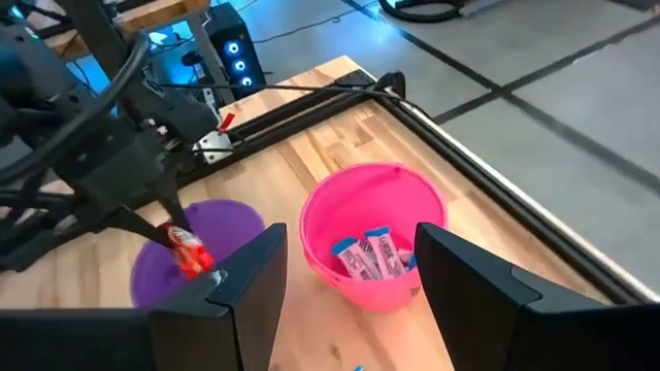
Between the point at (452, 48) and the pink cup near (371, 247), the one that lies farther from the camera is the point at (452, 48).
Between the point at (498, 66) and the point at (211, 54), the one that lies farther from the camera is the point at (498, 66).
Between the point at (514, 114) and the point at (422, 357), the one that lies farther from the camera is the point at (514, 114).
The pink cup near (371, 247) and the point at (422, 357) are 0.13 metres apart.
